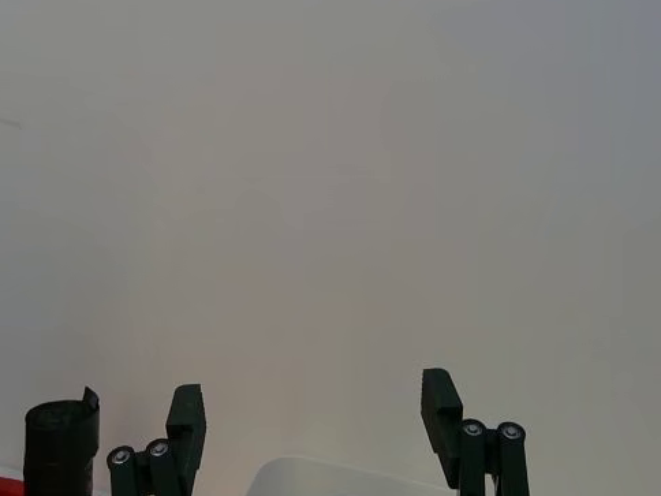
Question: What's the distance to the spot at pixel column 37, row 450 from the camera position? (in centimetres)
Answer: 36.1 cm

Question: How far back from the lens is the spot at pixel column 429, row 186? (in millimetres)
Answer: 416 mm

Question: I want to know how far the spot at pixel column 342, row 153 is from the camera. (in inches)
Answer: 16.5 in

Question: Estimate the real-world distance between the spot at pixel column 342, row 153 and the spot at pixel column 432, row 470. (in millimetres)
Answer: 280 mm

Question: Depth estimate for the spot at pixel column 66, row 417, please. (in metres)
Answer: 0.370 m

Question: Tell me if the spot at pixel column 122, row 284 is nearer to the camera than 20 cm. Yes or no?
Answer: no

